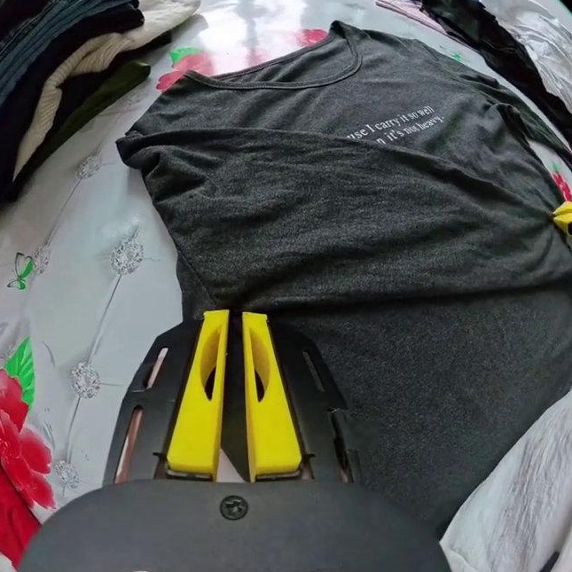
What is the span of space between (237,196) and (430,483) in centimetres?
31.7

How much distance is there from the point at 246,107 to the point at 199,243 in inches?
6.95

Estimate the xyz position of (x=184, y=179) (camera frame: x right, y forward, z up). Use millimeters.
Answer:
(-84, 195, 95)

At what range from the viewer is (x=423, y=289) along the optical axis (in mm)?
206

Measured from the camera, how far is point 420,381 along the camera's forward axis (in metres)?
0.19

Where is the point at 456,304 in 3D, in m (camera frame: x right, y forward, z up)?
(0.162, 0.210, -0.013)

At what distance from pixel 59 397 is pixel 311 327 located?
0.868 feet

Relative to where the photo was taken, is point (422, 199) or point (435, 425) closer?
point (435, 425)

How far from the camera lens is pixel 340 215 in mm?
213

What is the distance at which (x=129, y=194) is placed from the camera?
21.9 centimetres

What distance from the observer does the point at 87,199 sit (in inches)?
8.54

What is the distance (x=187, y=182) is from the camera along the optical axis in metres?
0.20

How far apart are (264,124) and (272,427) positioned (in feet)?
0.89

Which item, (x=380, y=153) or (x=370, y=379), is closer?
(x=370, y=379)

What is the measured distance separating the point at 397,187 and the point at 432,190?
4.3cm

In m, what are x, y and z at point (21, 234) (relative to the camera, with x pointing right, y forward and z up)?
(-0.338, 0.204, 0.083)

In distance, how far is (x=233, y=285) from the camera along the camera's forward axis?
183 millimetres

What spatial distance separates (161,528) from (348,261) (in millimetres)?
200

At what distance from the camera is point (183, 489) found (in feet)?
0.13

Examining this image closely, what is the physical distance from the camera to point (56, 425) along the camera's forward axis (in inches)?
6.35

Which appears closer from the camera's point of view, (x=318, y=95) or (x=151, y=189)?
(x=151, y=189)
